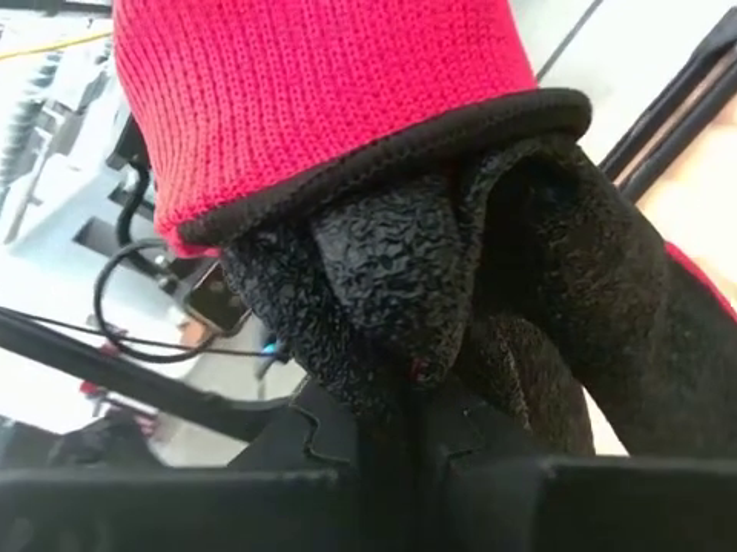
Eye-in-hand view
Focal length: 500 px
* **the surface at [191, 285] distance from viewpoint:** 30.7 cm
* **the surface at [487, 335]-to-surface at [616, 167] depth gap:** 52.7 cm
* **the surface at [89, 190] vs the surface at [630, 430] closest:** the surface at [630, 430]
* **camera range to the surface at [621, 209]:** 9.5 cm
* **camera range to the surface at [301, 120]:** 7.9 cm
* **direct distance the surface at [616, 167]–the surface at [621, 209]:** 60.2 cm
